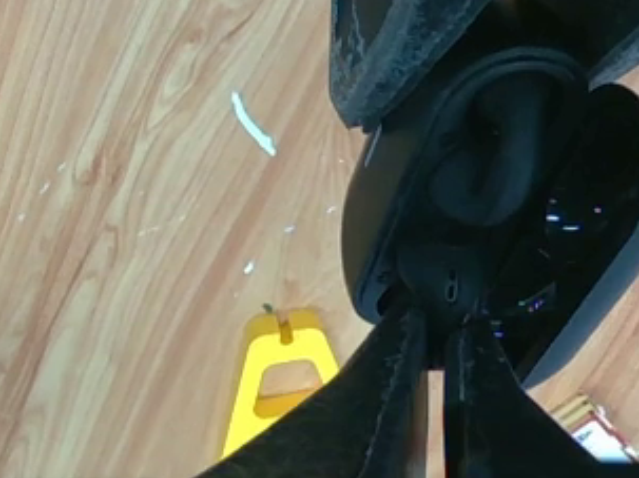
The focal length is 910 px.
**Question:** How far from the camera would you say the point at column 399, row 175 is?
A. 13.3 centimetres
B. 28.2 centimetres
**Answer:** A.

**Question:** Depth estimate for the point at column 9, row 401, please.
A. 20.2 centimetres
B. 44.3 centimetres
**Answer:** B.

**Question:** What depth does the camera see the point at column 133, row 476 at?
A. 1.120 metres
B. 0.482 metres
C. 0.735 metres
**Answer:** B.

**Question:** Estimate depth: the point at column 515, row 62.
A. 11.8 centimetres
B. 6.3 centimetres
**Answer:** A.

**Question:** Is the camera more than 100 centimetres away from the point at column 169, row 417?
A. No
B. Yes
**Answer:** A.

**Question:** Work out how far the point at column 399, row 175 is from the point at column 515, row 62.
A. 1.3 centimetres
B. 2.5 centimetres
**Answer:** B.

